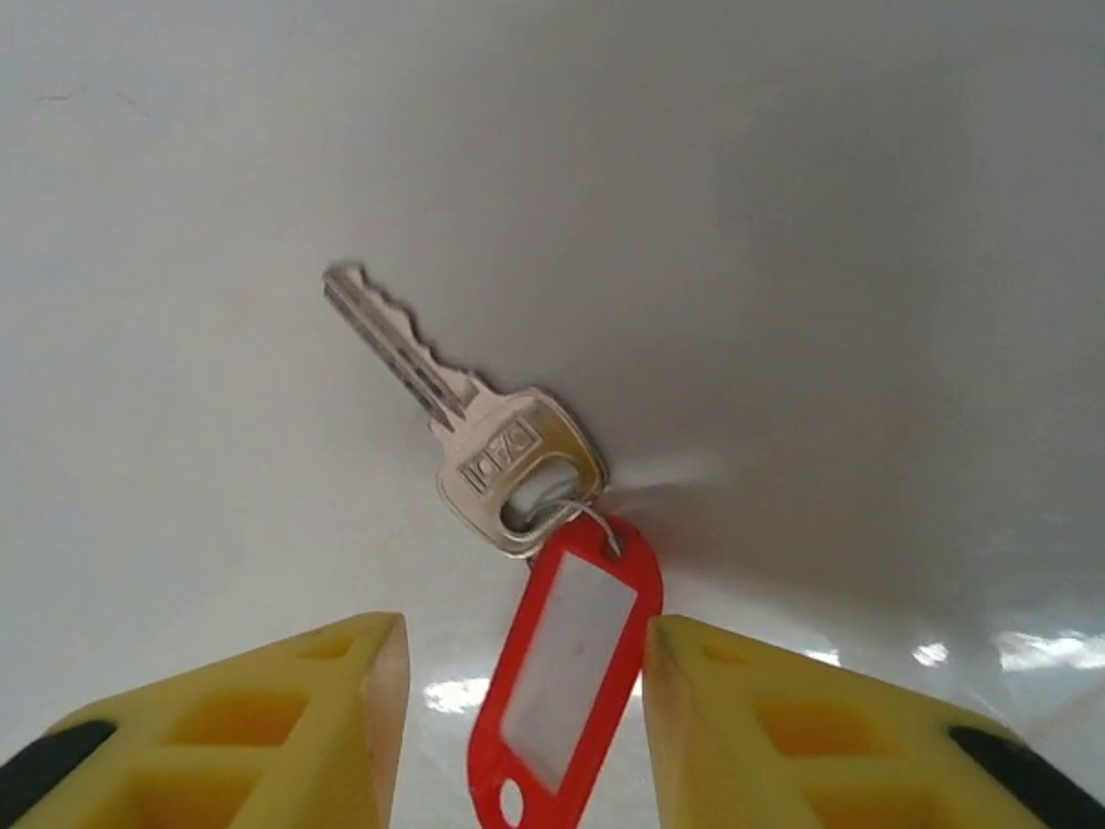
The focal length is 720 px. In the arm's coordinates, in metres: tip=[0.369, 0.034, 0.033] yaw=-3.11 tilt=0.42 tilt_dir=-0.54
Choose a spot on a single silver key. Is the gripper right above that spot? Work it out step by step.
Single silver key: at (467, 430)
Spot straight below the gripper: (551, 607)
Gap right in the picture ≈ -0.016 m
Gap up in the picture ≈ 0.023 m
Picture right, in the arm's axes = (cos(yaw), sin(yaw)) = (cos(-3.11), sin(-3.11)) = (-1.000, -0.032)
Picture up, in the arm's axes = (-sin(yaw), cos(yaw)) = (0.032, -1.000)
Move = gap right × picture right + gap up × picture up = -0.016 × (-1.000, -0.032) + 0.023 × (0.032, -1.000) = (0.017, -0.022) m
Goal = tip + move = (0.369, 0.034) + (0.017, -0.022) = (0.386, 0.012) m
Distance to move = √(0.017² + (-0.022)²) = 0.028 m
Lined up (within 0.02 m)? 0.028 ≥ 0.02, so no
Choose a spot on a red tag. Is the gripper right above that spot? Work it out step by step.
Red tag: at (560, 654)
Spot straight below the gripper: (551, 607)
Gap right in the picture ≈ 0.003 m
Gap up in the picture ≈ -0.005 m
Picture right, in the arm's axes = (cos(yaw), sin(yaw)) = (cos(-3.11), sin(-3.11)) = (-1.000, -0.032)
Picture up, in the arm's axes = (-sin(yaw), cos(yaw)) = (0.032, -1.000)
Move = gap right × picture right + gap up × picture up = 0.003 × (-1.000, -0.032) + (-0.005) × (0.032, -1.000) = (-0.003, 0.005) m
Goal = tip + move = (0.369, 0.034) + (-0.003, 0.005) = (0.366, 0.039) m
Distance to move = √((-0.003)² + 0.005²) = 0.006 m
Lined up (within 0.02 m)? 0.006 < 0.02, so yes
